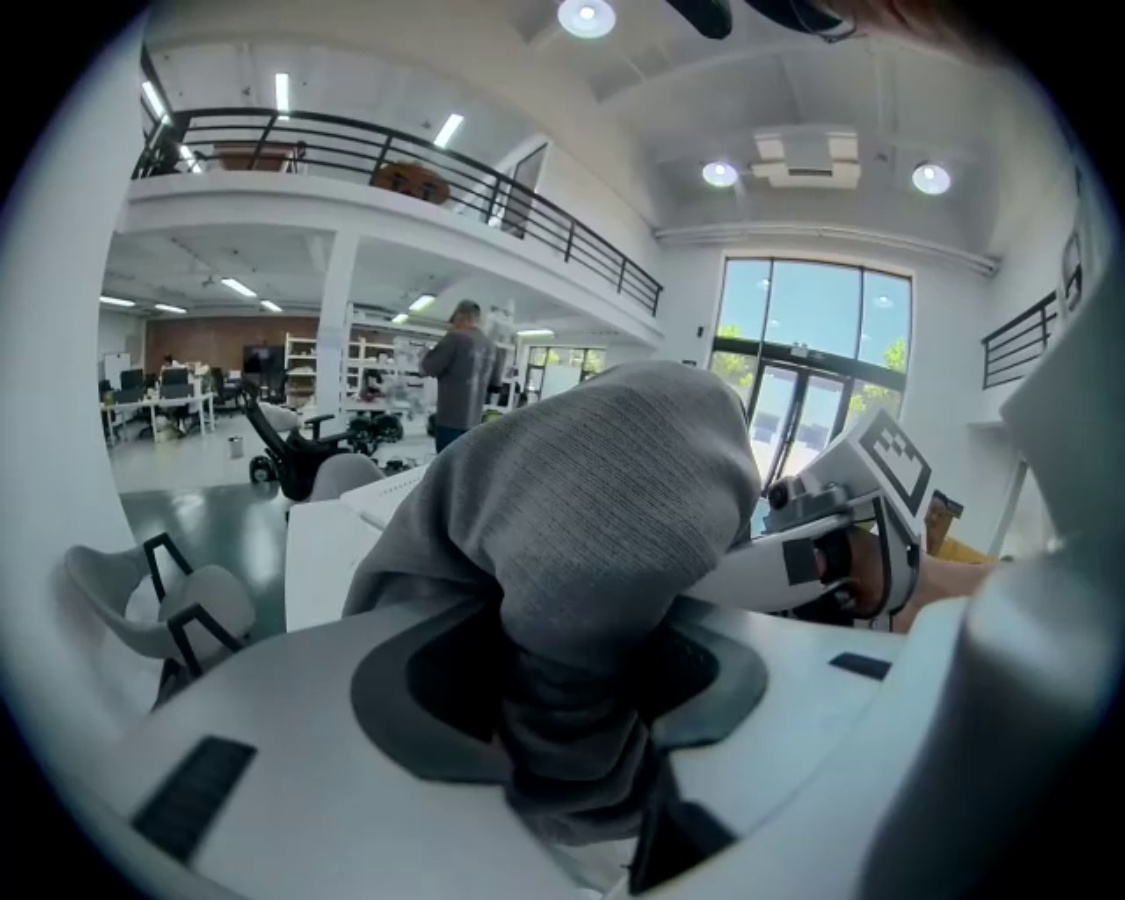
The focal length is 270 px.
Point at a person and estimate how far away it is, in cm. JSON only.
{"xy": [463, 370], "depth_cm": 161.2}
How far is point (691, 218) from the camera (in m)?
3.988
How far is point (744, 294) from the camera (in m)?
4.139
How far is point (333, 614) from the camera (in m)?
0.411
